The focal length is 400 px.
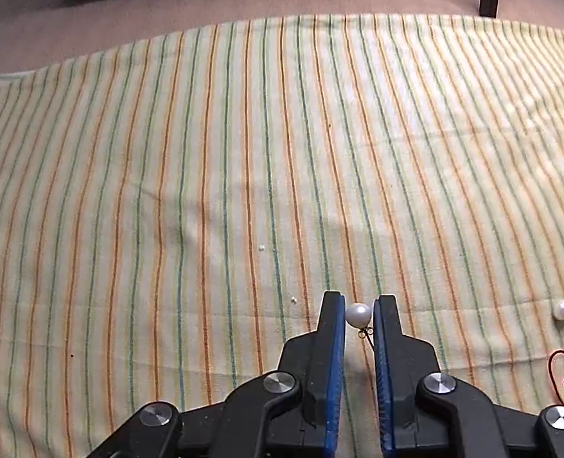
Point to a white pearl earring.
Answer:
(358,314)

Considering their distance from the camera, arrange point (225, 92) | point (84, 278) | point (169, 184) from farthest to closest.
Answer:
1. point (225, 92)
2. point (169, 184)
3. point (84, 278)

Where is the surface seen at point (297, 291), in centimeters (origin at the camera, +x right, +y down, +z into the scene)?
(0.5, 2.3, 14.3)

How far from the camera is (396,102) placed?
0.612 ft

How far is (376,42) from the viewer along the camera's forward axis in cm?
20.8

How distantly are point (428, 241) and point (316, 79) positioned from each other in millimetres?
102

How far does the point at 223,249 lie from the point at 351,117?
0.088 m

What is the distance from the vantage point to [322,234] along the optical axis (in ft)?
0.503

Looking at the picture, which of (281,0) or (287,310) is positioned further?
(281,0)

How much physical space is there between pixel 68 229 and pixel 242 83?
109mm

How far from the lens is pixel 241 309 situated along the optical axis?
140 millimetres

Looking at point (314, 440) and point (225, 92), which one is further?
point (225, 92)

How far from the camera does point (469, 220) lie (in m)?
0.156

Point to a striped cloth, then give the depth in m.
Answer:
(162, 198), 0.160 m

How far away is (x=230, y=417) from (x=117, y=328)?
81 millimetres

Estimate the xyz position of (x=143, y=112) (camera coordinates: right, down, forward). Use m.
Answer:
(-0.070, -0.055, 0.181)

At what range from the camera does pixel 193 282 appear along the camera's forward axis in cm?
14.4

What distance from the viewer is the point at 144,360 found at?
130 millimetres

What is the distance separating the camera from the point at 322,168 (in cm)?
16.8
